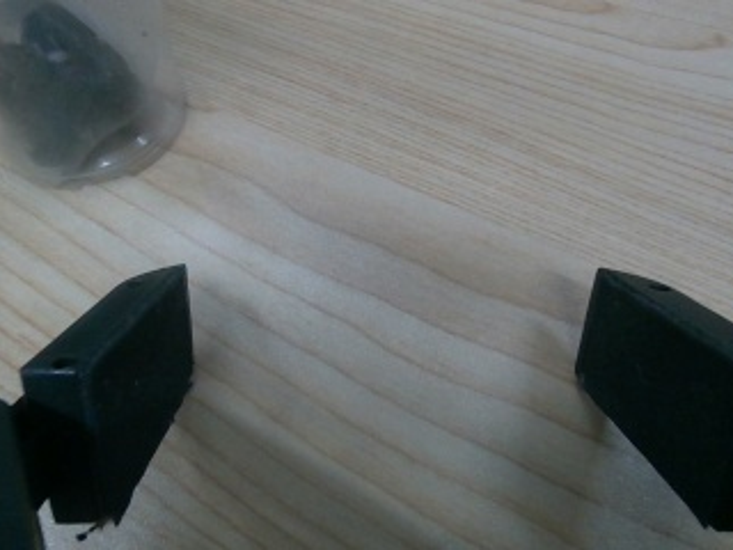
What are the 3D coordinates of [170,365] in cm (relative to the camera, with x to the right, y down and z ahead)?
(-3.2, 1.5, 7.9)

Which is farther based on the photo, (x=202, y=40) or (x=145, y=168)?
(x=202, y=40)

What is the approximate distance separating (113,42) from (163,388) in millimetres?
77

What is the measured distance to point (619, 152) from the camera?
132 millimetres

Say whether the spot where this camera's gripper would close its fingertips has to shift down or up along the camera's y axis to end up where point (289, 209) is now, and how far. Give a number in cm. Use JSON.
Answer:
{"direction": "up", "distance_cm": 2.4}

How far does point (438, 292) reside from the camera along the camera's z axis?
0.111 metres

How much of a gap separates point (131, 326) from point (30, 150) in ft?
0.236

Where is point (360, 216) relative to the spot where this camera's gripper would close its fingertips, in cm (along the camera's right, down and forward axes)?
(-0.3, -2.2, 0.6)

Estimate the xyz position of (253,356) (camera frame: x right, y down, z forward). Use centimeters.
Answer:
(-2.4, 1.7, 10.2)

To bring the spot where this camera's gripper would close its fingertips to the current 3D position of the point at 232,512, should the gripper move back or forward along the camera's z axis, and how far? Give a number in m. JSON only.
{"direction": "back", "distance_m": 0.024}

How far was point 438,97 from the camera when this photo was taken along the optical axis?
138 millimetres

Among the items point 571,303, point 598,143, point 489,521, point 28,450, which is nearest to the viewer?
point 28,450

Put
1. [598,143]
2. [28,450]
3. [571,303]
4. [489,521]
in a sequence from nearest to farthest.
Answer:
1. [28,450]
2. [489,521]
3. [571,303]
4. [598,143]

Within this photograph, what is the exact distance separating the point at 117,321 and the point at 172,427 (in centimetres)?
3.7

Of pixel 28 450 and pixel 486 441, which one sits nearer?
pixel 28 450

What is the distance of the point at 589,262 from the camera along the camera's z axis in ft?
0.382

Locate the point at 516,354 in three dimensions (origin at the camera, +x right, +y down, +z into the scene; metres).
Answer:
(0.031, 0.016, 0.105)

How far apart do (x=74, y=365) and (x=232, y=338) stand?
0.048 m

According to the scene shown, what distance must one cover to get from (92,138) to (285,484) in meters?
0.089

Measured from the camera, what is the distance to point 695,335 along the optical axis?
0.224 ft

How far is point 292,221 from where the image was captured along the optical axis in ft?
0.385

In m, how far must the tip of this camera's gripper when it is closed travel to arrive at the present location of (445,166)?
0.043

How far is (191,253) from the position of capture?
0.368 feet

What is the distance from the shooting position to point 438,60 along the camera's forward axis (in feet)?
0.475

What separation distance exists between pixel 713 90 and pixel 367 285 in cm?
11.5

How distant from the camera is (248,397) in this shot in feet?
0.321

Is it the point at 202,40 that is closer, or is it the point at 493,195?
the point at 493,195
